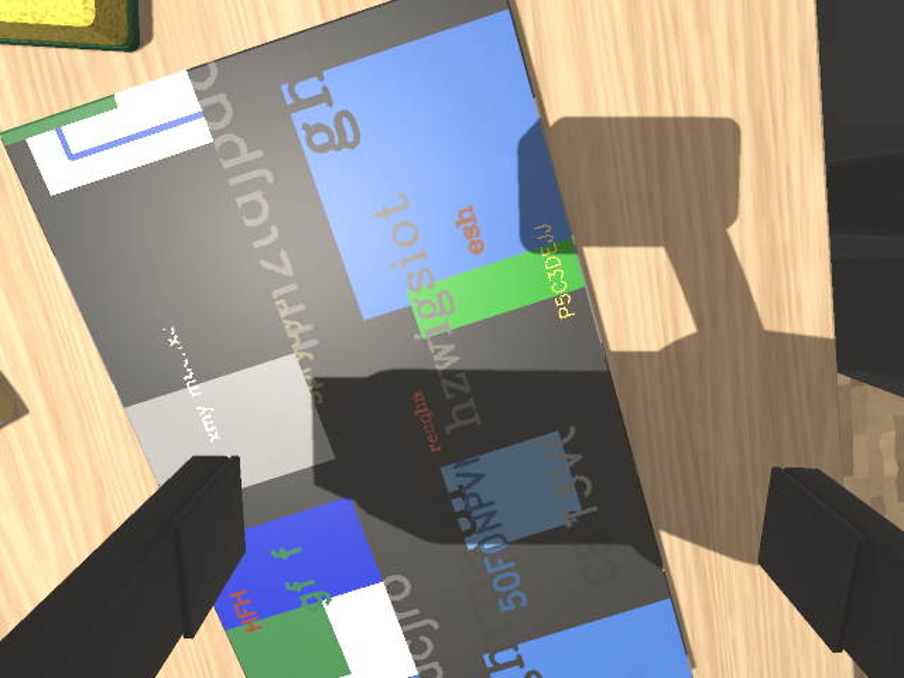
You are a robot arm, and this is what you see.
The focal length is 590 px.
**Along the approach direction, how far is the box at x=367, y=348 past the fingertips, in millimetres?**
Around 57 millimetres.

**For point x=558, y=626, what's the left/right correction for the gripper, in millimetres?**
Right: 23 millimetres.

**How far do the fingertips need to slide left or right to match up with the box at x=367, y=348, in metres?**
Left: 0.033 metres.

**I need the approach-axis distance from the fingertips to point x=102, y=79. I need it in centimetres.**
Around 8.5 centimetres.

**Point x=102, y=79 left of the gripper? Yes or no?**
Yes.

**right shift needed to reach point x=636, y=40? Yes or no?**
Yes.

